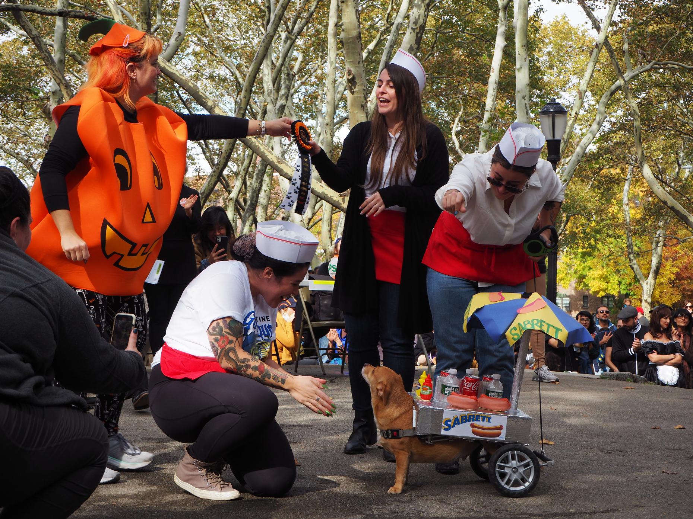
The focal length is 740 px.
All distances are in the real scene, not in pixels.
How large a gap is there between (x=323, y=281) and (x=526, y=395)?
9.50 feet

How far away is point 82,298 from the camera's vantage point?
11.5ft

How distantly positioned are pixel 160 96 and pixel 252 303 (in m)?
17.0

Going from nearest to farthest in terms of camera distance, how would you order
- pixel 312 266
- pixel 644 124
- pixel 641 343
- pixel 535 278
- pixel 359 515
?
pixel 359 515 < pixel 535 278 < pixel 641 343 < pixel 312 266 < pixel 644 124

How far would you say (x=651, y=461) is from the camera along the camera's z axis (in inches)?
174

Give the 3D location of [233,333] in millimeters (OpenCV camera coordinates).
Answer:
(-489, 319, 3223)

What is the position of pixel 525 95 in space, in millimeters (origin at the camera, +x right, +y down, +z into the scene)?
(3225, -2966, 13445)

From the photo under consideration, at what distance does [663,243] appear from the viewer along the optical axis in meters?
31.4

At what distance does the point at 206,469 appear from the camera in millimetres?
3420

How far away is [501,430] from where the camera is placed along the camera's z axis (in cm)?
353

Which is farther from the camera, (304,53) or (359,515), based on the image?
(304,53)

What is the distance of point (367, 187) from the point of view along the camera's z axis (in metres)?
4.41

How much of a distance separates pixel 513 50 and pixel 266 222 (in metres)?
20.0

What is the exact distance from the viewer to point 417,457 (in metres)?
3.60

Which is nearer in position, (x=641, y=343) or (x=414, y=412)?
(x=414, y=412)

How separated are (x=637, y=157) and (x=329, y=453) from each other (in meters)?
17.2

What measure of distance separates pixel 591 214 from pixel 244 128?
31321mm

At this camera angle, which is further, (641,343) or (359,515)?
(641,343)

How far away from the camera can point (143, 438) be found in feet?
15.6

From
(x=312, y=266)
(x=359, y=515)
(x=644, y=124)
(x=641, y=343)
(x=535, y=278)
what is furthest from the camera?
(x=644, y=124)

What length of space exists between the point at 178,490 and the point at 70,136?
67.8 inches

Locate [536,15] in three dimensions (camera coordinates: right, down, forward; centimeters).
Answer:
(530, -681, 2080)

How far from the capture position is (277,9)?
1110 centimetres
